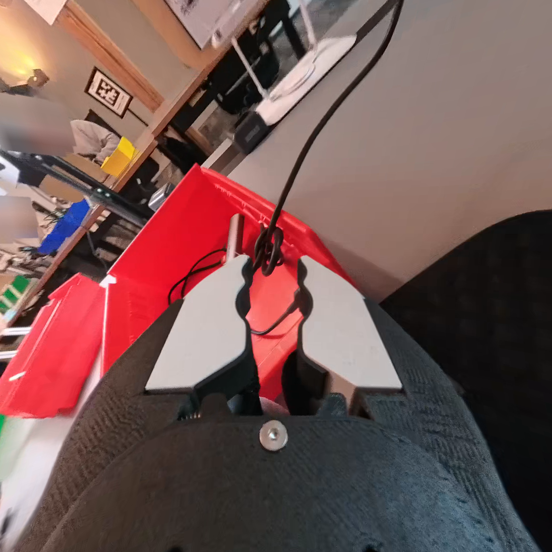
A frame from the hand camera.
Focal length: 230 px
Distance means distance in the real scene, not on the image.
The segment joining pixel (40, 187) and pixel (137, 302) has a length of 185.4 centimetres.
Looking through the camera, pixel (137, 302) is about 32.8 centimetres away.
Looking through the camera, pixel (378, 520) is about 3.9 centimetres away.
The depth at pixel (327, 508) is 4.0 centimetres.
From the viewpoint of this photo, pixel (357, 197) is 26.6 centimetres away.
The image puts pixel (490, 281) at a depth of 14.5 centimetres.
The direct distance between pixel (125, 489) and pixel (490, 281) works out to 19.5 centimetres.
